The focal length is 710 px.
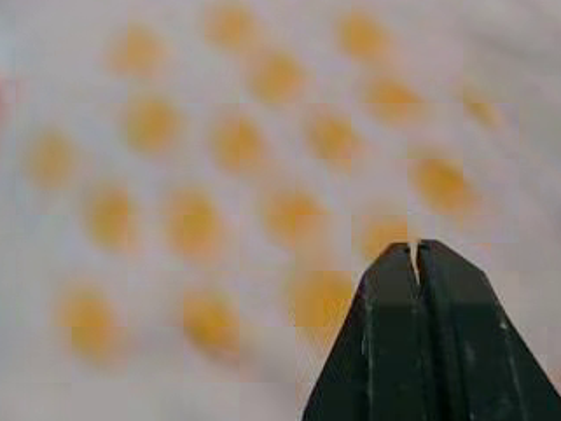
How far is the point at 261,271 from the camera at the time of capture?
0.521ft

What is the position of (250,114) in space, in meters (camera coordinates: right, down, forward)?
(-0.007, -0.024, 0.175)

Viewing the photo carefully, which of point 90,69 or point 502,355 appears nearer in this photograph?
point 502,355

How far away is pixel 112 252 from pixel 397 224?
0.216 feet

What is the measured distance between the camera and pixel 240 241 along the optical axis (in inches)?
6.39

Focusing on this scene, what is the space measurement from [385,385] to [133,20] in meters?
0.154

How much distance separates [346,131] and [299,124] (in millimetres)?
12

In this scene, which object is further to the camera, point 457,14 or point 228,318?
point 457,14

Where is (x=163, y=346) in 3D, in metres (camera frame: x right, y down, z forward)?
(-0.024, 0.028, 0.151)

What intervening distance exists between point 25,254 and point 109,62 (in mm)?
56

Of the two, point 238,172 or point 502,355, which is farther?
point 238,172

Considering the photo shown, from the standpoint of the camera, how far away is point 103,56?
195mm

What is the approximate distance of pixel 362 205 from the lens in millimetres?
169

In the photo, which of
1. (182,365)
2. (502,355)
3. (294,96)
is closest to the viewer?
(502,355)

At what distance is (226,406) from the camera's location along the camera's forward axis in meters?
0.143

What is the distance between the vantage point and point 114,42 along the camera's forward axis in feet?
0.646

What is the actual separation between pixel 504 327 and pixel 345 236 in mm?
85

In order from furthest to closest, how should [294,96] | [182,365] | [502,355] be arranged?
[294,96] > [182,365] > [502,355]

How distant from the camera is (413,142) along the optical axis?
17.8 cm

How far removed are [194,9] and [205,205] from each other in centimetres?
6.2

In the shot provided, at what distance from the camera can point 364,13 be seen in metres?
0.190

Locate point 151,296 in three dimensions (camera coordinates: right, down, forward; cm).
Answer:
(-2.8, 1.8, 15.7)

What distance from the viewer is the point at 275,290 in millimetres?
157
